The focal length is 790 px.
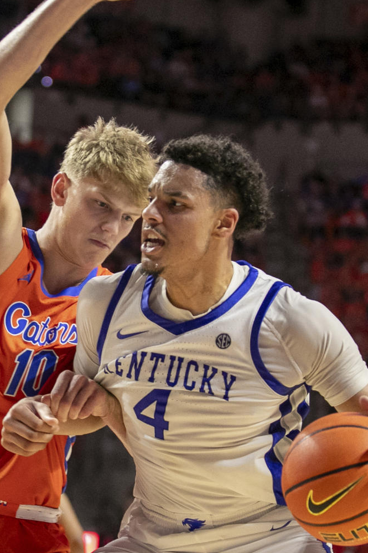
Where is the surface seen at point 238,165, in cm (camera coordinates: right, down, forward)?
(20, -41, 298)

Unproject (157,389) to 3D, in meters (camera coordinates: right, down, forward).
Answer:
(-0.09, 0.39, 2.73)

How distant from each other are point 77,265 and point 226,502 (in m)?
1.13

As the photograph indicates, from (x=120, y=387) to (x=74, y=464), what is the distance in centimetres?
769

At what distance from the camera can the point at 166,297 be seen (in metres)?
2.88

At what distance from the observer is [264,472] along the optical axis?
264 cm

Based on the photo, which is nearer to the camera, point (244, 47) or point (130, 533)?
point (130, 533)

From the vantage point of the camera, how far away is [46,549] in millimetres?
2884

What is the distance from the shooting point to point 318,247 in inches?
565

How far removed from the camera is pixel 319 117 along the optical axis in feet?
52.4

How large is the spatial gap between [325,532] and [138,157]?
5.44ft

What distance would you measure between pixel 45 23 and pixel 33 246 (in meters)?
0.91

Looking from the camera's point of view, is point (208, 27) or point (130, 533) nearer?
point (130, 533)

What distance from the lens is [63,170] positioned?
3.39 meters

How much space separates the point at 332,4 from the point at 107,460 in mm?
12884

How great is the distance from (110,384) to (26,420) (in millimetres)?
426

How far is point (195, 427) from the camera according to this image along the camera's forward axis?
8.81 feet

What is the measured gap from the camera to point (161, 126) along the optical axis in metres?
15.5

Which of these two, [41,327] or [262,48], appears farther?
[262,48]

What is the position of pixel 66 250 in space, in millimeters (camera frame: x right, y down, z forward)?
(-474, -106, 3180)

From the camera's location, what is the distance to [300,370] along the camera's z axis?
264cm
